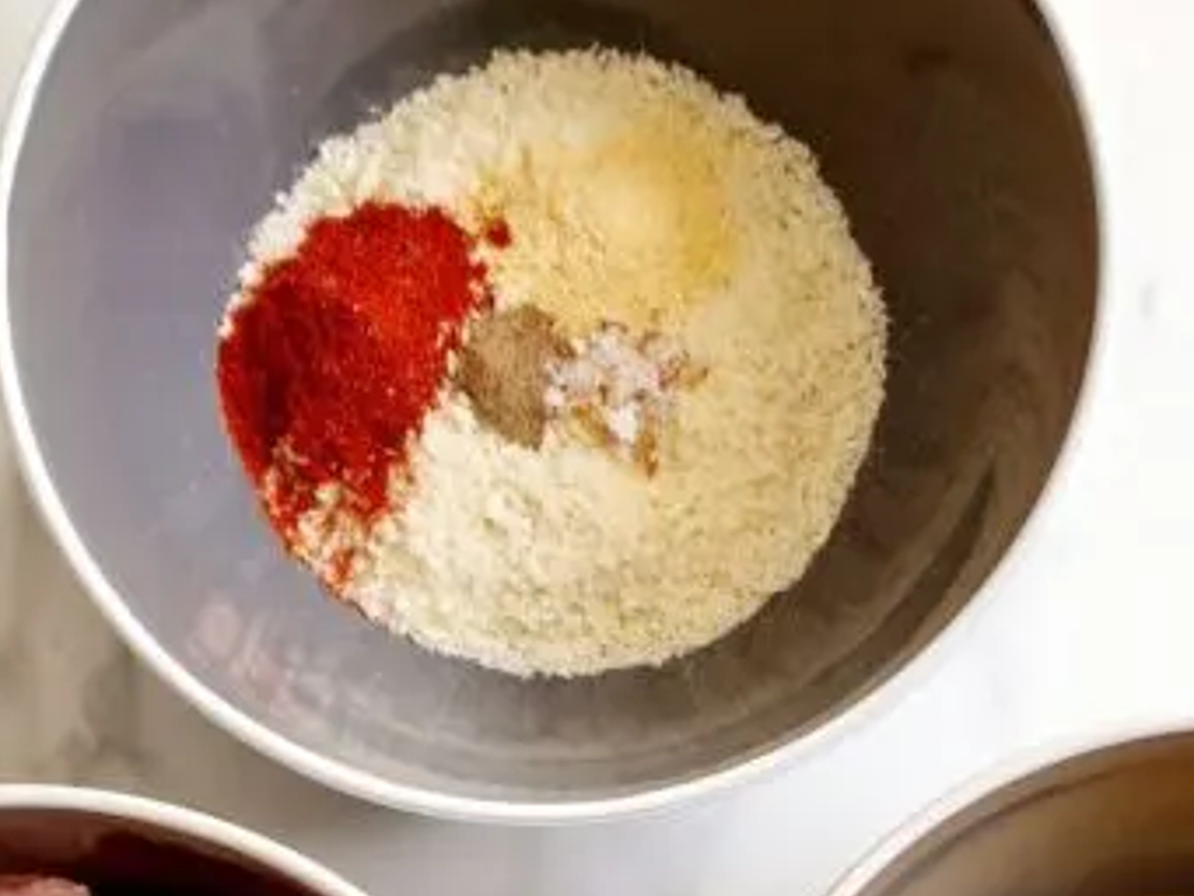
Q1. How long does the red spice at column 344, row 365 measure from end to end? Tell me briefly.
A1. Around 4.8 centimeters long.

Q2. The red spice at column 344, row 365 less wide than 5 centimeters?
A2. yes

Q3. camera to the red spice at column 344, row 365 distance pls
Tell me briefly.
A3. Estimated at 66.2 centimeters.

